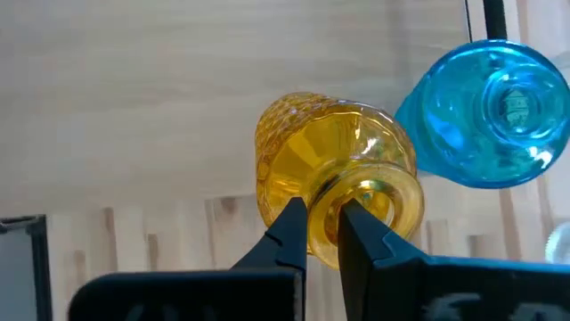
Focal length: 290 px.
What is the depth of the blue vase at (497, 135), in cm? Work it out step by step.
Physical size ~ 6.8 cm
Opposite edges: (456, 48), (520, 183)
Size in the image = sqrt((520 - 456)**2 + (183 - 48)**2) = 149 px
Depth = focal length * physical size / size in the image = 290 * 6.8 / 149 = 13.2 cm
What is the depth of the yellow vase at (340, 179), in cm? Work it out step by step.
Physical size ~ 6.7 cm
Opposite edges: (256, 181), (415, 178)
Size in the image = sqrt((415 - 256)**2 + (181 - 178)**2) = 159 px
Depth = focal length * physical size / size in the image = 290 * 6.7 / 159 = 12.2 cm
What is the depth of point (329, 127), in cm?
11.8
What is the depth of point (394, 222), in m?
0.110
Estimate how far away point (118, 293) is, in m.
0.036
